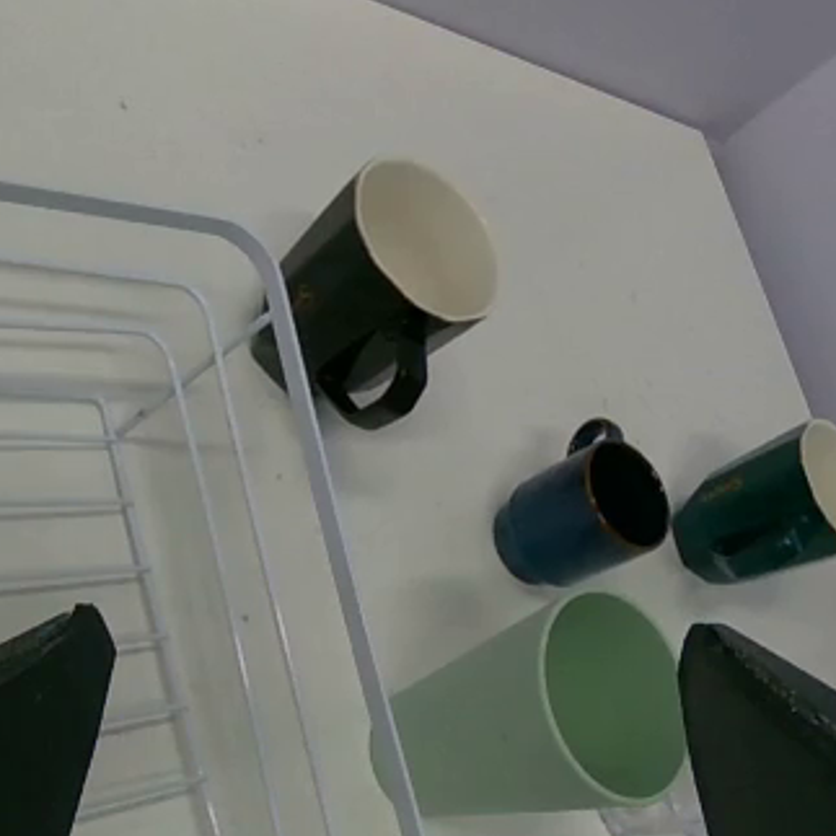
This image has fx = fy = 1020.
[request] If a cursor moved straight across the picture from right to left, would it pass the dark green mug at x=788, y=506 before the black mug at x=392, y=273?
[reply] yes
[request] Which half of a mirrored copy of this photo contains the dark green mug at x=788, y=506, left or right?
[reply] left
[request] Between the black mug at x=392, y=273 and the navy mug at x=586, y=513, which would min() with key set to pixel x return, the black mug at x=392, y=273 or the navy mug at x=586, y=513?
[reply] the black mug
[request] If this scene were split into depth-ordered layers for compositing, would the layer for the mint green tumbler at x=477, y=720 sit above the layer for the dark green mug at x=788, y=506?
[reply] yes
